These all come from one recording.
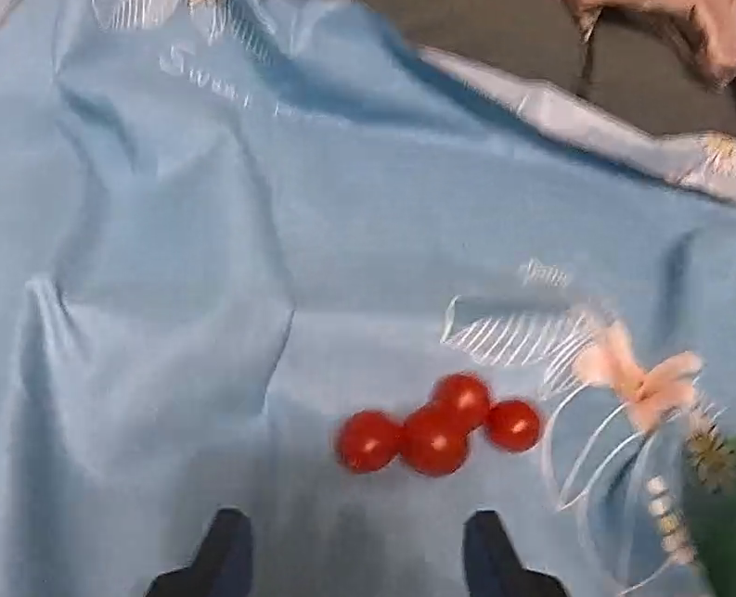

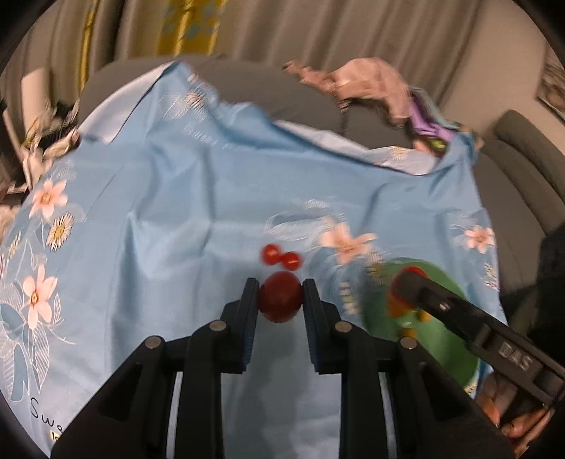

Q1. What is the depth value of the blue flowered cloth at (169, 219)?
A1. From the viewpoint of this photo, the blue flowered cloth at (169, 219) is 26.2cm away.

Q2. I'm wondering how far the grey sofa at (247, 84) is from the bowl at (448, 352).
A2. Measured in 3D, the distance from the bowl at (448, 352) to the grey sofa at (247, 84) is 69.3cm.

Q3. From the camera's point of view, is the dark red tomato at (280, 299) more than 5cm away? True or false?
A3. True

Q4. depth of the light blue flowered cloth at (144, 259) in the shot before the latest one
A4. The distance from the camera to the light blue flowered cloth at (144, 259) in the shot before the latest one is 26.8cm.

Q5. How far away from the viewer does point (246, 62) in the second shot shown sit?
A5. The range from the camera to point (246, 62) in the second shot shown is 47.1cm.

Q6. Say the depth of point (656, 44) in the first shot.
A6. Point (656, 44) in the first shot sits 56.1cm from the camera.

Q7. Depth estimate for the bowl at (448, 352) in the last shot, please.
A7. Along the camera's viewing axis, the bowl at (448, 352) in the last shot is 23.3cm out.

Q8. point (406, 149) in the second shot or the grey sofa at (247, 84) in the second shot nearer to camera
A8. For point (406, 149) in the second shot versus the grey sofa at (247, 84) in the second shot, closer to the camera is the grey sofa at (247, 84) in the second shot.

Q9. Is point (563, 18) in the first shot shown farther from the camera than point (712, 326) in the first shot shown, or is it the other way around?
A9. Between point (563, 18) in the first shot shown and point (712, 326) in the first shot shown, the object deeper in the scene is point (563, 18) in the first shot shown.

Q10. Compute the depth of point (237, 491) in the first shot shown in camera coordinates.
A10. Relative to the camera, point (237, 491) in the first shot shown sits at a depth of 21.4cm.

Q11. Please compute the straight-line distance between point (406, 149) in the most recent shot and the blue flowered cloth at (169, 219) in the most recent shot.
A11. The actual distance between point (406, 149) in the most recent shot and the blue flowered cloth at (169, 219) in the most recent shot is close to 63.5cm.

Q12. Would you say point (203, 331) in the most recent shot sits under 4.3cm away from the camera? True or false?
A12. False

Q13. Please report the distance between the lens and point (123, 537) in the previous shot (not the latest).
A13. The camera is separated from point (123, 537) in the previous shot (not the latest) by 18.3cm.

